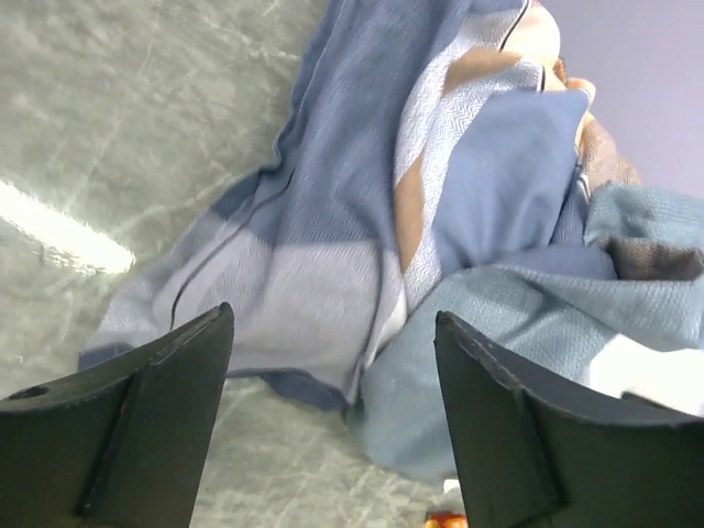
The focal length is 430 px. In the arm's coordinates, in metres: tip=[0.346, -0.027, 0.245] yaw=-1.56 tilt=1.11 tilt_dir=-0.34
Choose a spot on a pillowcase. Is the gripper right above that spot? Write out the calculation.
Pillowcase: pixel (331, 220)
Where the gripper would land: (179, 315)
Gap right in the picture ≈ 0.036 m
Gap up in the picture ≈ 0.050 m
Picture right, in the arm's axes = (cos(yaw), sin(yaw)) = (cos(-1.56), sin(-1.56)) = (0.011, -1.000)
Picture up, in the arm's axes = (-sin(yaw), cos(yaw)) = (1.000, 0.011)
Move = gap right × picture right + gap up × picture up = 0.036 × (0.011, -1.000) + 0.050 × (1.000, 0.011) = (0.050, -0.035) m
Goal = tip + move = (0.346, -0.027) + (0.050, -0.035) = (0.396, -0.062) m
Length of the move = √(0.050² + (-0.035)²) = 0.061 m
Lined up (within 0.02 m)? 0.061 ≥ 0.02, so no
